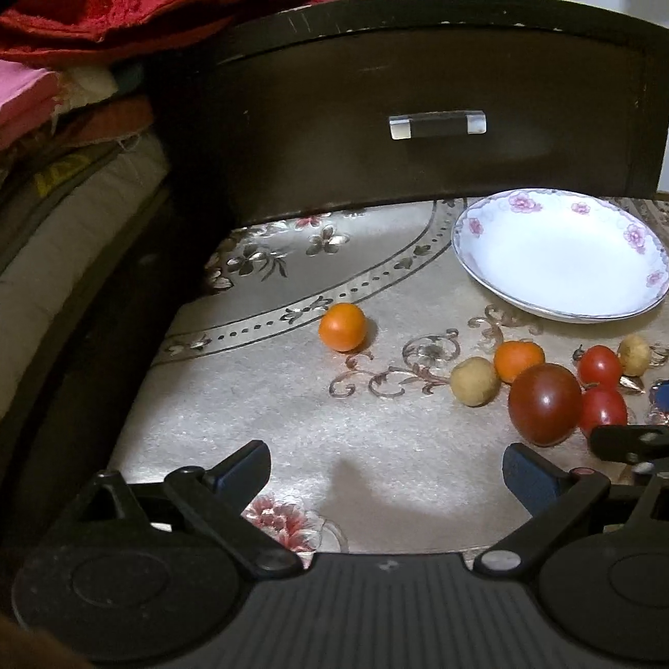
To slide the yellow-green fruit near (474, 380) toward the red cherry tomato near (599, 365), which way do I push it, right or left, from the camera's view?
(1) left
(2) right
Answer: 2
After a horizontal flip (left swapped with right), which half of the image would the dark tomato near (545, 395) be in, right or left?
(1) left
(2) right
Answer: 1
If this image were split down the middle into two tiles, which tile would lack the red cherry tomato near (599, 365), left or right?
(1) left
(2) right
Answer: 1
